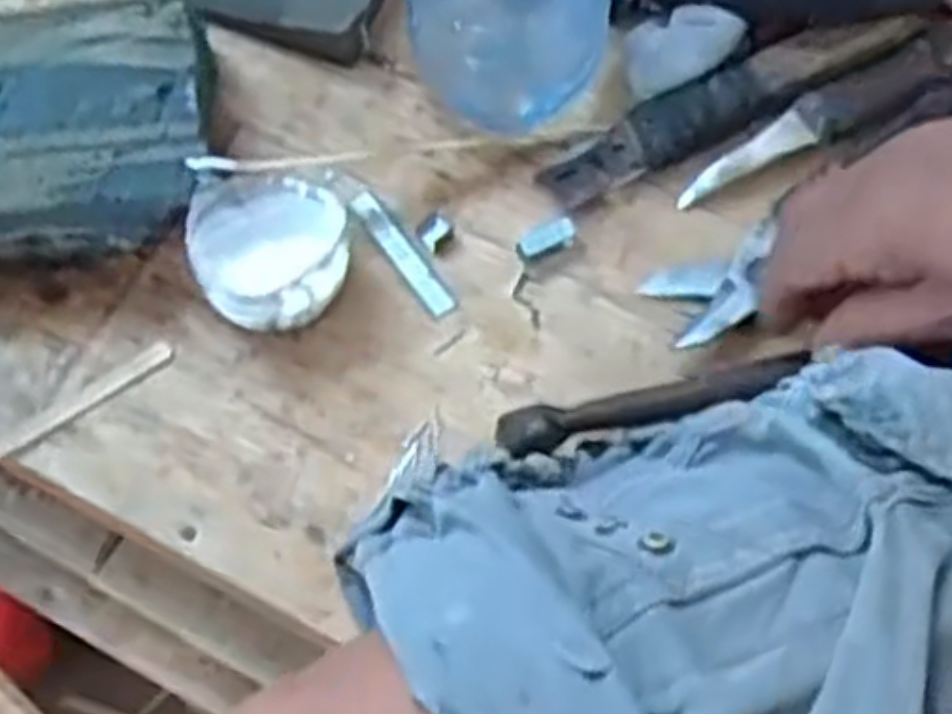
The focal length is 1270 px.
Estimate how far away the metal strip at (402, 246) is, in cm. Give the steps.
Opposite edges: (358, 191), (450, 313)
Real size ≈ 6.0 cm
Size in pixels = √((450 - 358)² + (313 - 191)²) = 153 px
Depth = focal length × real size / size in pixels = 1270 × 6.0 / 153 = 49.8 cm
